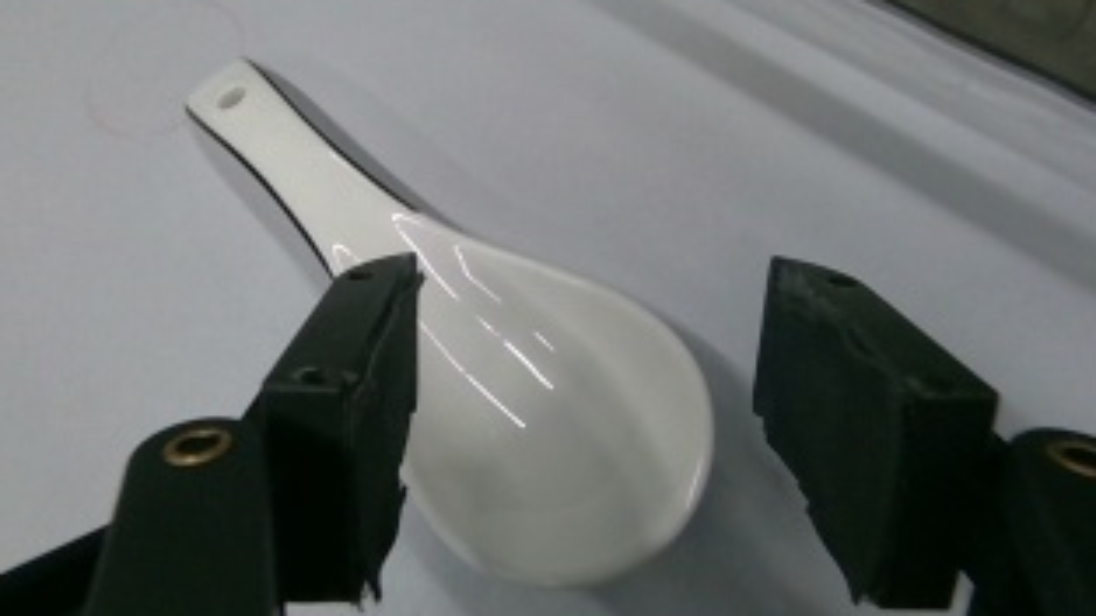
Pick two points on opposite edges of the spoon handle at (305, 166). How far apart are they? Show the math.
Actual size ≈ 1.5 cm
Edges: (273, 195), (330, 144)
Size in the image = sqrt((330 - 273)^2 + (195 - 144)^2) = 76 px
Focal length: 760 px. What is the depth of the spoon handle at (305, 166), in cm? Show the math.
Distance from the camera = focal length * actual size / size in the image = 760 * 1.5 / 76 = 15.0 cm
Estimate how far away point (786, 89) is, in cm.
13.9
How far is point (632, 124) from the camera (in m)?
0.14
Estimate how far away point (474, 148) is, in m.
0.15
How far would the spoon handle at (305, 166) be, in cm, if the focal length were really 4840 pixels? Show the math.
Distance from the camera = focal length * actual size / size in the image = 4840 * 1.5 / 76 = 95.5 cm
